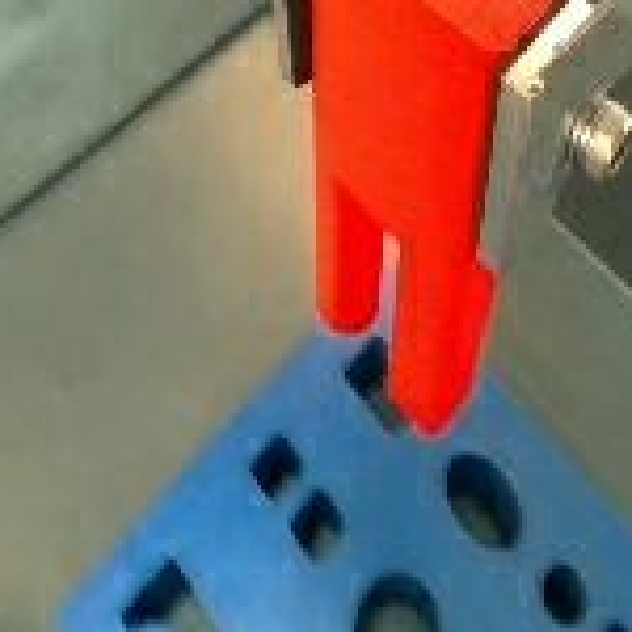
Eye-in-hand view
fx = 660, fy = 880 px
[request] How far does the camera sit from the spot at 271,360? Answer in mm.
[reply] Roughly 444 millimeters from the viewpoint.
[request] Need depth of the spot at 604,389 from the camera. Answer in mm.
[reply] Estimated at 413 millimeters.
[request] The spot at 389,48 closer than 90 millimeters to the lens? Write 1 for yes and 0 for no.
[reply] 0
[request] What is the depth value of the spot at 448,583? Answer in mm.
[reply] Roughly 327 millimeters.
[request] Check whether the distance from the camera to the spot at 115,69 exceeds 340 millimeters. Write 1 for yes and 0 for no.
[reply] 1
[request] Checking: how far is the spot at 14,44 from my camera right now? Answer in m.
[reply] Estimated at 0.498 meters.
